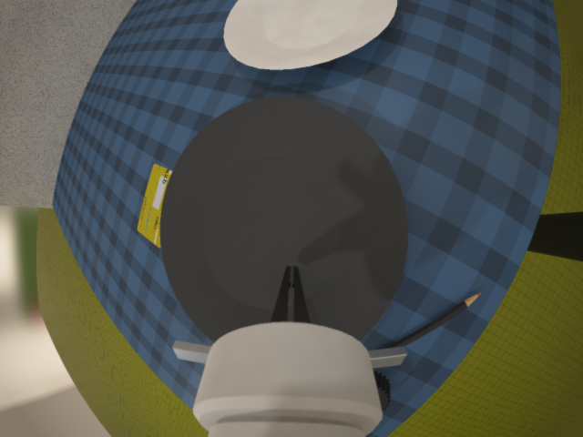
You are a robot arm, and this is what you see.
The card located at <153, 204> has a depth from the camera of 250 millimeters.
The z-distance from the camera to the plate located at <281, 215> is 189 millimeters.
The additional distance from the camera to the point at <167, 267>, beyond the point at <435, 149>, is 66 millimeters.
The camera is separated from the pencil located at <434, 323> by 143 millimeters.
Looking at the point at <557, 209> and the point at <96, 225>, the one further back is the point at <557, 209>.
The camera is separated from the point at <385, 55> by 164 millimeters.
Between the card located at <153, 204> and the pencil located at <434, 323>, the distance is 297 millimeters.
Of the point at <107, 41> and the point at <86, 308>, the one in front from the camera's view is the point at <107, 41>.
